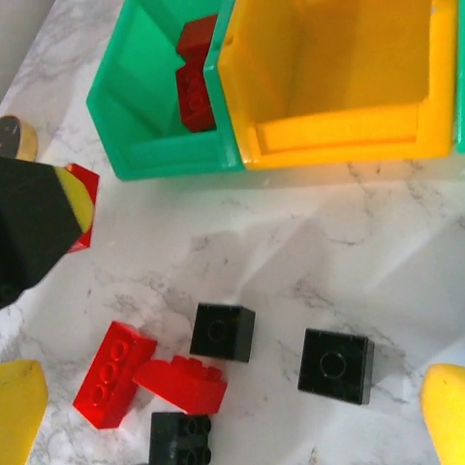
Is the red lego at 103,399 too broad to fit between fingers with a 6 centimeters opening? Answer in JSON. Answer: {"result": false}
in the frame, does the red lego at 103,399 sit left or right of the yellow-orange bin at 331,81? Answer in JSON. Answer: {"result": "left"}
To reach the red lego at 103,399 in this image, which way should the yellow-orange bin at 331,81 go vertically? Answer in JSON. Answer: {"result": "down"}
